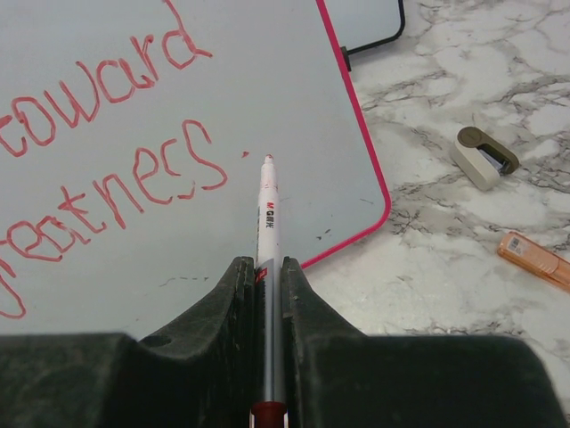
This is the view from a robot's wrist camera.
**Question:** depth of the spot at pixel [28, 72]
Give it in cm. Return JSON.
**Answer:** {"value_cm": 25.7}

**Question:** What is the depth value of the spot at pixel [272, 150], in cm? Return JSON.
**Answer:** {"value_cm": 31.9}

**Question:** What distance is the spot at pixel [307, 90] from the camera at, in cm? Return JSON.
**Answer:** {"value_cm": 30.8}

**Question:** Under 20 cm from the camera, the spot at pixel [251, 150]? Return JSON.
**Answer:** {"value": false}

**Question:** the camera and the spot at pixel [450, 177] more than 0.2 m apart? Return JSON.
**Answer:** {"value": true}

